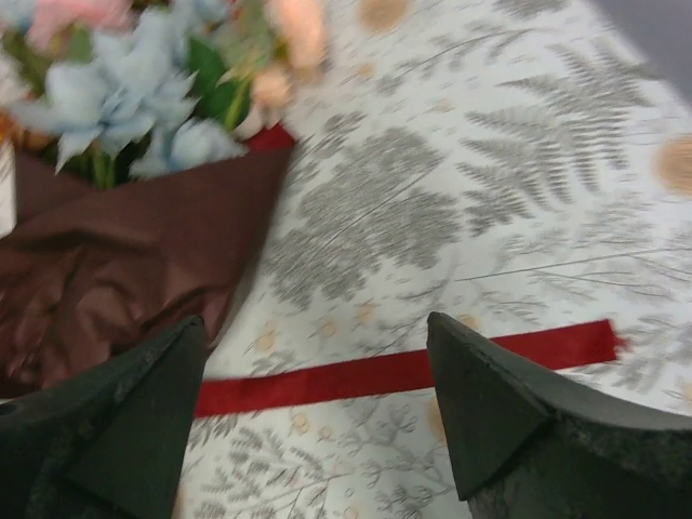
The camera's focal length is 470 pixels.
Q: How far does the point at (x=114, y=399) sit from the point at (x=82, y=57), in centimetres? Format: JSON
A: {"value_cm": 33}
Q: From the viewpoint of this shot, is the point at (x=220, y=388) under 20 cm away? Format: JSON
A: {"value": false}
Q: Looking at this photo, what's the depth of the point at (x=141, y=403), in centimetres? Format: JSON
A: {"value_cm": 9}
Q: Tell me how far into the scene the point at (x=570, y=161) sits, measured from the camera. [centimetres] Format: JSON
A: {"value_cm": 32}
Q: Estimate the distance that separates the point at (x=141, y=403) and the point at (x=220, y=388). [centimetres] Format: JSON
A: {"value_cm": 26}
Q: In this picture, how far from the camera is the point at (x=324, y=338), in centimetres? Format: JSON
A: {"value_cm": 33}
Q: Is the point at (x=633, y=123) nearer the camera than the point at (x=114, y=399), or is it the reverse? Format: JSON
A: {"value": "point at (x=114, y=399)"}
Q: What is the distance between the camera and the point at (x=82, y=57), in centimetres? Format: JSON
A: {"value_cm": 32}
